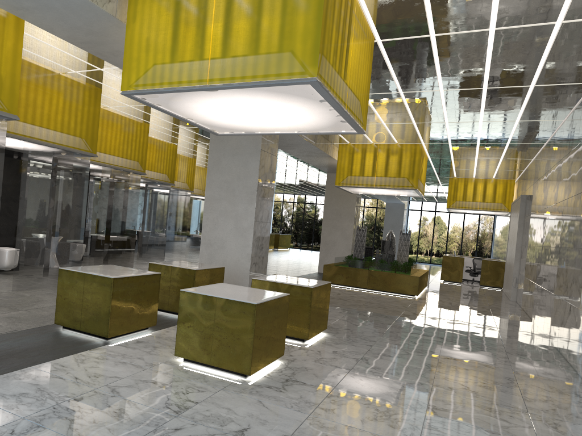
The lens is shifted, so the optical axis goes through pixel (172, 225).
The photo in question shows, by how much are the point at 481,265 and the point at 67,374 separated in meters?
28.6

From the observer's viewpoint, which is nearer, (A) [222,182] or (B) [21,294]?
(B) [21,294]

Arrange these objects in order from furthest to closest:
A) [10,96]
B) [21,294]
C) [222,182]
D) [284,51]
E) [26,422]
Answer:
[222,182], [21,294], [10,96], [284,51], [26,422]

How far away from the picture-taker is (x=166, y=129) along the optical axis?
2024 cm

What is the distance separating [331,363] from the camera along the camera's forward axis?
8419 mm

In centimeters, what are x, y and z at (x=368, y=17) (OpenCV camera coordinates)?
(331, -353, 821)

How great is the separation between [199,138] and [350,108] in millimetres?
14381

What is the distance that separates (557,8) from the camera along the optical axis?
7.24m

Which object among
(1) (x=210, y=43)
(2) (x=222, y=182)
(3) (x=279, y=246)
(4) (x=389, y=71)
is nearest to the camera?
(1) (x=210, y=43)

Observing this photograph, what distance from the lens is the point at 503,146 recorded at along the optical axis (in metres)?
17.5

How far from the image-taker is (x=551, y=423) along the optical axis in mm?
6432

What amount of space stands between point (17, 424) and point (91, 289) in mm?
3678

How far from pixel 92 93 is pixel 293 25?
8981mm

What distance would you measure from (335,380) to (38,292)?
26.2 ft

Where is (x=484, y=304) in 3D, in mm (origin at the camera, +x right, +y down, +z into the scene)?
(11950, 3046, 18633)

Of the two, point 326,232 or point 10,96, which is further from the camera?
point 326,232

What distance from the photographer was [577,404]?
290 inches

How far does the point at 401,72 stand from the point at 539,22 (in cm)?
305

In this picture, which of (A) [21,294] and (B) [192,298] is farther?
(A) [21,294]

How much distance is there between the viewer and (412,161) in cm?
1857

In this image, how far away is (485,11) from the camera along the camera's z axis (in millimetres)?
7526

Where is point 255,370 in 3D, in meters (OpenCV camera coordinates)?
(1.21, 2.15, 7.15)

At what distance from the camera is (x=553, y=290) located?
41.2 ft
